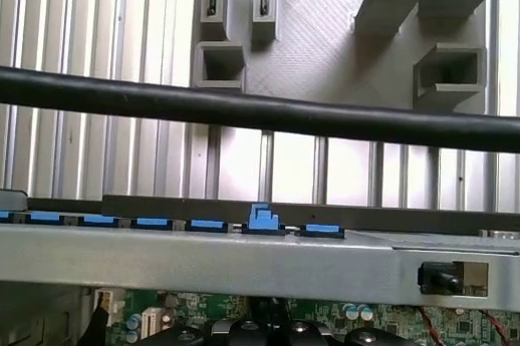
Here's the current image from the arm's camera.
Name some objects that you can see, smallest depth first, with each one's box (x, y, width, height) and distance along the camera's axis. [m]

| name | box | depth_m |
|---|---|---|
| blue plastic clip | [305, 224, 36, 10] | 0.140 |
| blue plastic clip | [136, 218, 33, 9] | 0.141 |
| blue plastic clip | [30, 212, 30, 10] | 0.142 |
| blue plastic clip | [82, 215, 33, 10] | 0.144 |
| blue plastic clip | [247, 204, 33, 27] | 0.150 |

